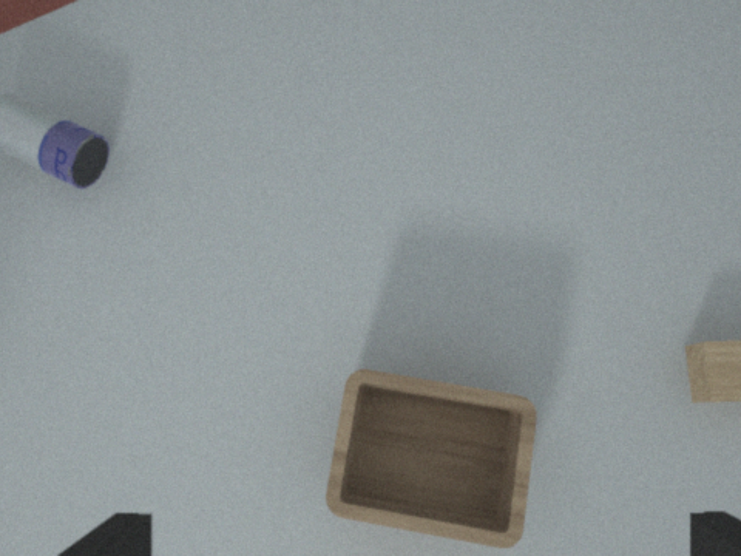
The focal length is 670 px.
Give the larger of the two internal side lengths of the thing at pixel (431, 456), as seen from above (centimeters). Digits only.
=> 7.8
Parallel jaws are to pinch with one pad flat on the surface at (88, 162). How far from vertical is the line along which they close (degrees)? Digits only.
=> 90
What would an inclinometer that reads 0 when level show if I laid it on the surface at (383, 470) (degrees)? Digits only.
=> 0
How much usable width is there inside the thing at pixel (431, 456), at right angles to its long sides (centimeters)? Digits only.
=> 5.6
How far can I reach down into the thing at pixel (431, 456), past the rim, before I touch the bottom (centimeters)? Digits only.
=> 3.8
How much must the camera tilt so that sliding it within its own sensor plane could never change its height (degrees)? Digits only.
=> 12
